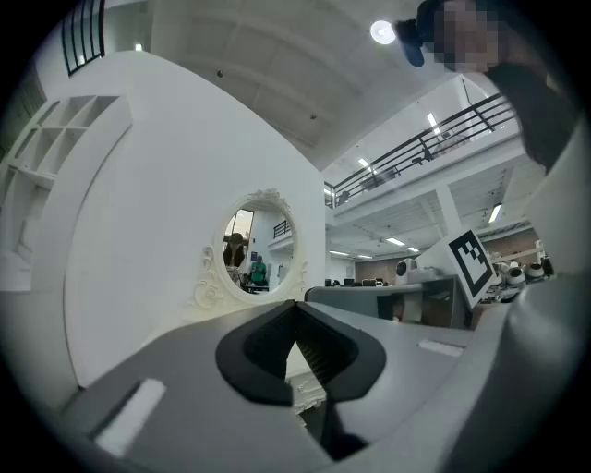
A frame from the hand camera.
Q: Distance, point (x=230, y=126) to point (x=377, y=208)?
a) 1.69m
b) 3.11m
A: b)
Q: Who's farther from the camera here, point (x=242, y=307) or point (x=408, y=166)?
a) point (x=408, y=166)
b) point (x=242, y=307)
A: a)
Q: I need the actual distance from point (x=419, y=192) to point (x=242, y=307), not the on-screen one.
a) 0.48m
b) 0.91m
c) 1.72m
d) 3.24m
A: d)
Q: Please report the distance between the lens and point (x=388, y=138).
a) 3.30m
b) 1.63m
A: a)
Q: What's the camera's distance to point (x=377, y=208)?
a) 6.32m
b) 13.90m
c) 2.88m
A: c)
Q: I want the one farther from the camera, point (x=419, y=192) or point (x=224, y=323).
a) point (x=419, y=192)
b) point (x=224, y=323)
A: a)
Q: Report the depth value at point (x=230, y=126).
a) 0.91m
b) 0.59m
A: a)
Q: Calculate the distance from point (x=408, y=166) to point (x=224, y=323).
a) 19.84m
b) 4.19m
c) 9.11m
A: b)
